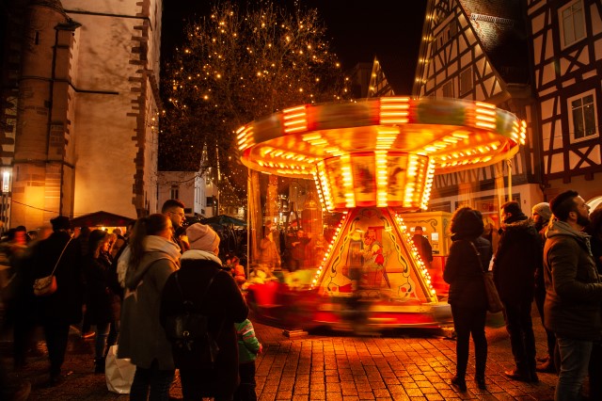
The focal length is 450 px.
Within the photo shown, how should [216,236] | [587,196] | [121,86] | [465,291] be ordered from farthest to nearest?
[121,86] > [587,196] > [465,291] > [216,236]

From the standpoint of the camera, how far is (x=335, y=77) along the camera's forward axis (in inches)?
745

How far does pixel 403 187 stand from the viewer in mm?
8133

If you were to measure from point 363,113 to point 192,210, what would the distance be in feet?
126

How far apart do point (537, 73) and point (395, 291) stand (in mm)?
13489

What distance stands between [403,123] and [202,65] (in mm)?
13173

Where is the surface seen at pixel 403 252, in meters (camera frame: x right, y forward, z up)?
(1.82, 7.87, -0.92)

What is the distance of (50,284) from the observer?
4453 millimetres

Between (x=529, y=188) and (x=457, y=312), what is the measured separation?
14.8m

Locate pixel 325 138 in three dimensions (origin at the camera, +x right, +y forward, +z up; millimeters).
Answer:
(415, 7426, 1025)

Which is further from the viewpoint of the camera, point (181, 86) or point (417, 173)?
point (181, 86)

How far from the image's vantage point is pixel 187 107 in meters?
17.8

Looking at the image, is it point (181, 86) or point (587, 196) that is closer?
point (587, 196)

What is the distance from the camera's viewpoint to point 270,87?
1738 cm

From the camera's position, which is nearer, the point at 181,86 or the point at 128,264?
the point at 128,264

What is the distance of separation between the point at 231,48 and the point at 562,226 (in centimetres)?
1601

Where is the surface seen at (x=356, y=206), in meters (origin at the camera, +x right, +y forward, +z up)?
(1.02, 8.26, -0.11)

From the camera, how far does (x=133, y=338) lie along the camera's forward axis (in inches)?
120

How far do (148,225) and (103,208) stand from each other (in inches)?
760

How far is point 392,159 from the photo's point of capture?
8008 millimetres

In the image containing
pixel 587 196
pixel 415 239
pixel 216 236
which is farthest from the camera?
pixel 587 196

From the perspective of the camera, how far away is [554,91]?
16156 mm

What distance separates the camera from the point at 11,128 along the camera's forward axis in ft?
61.2
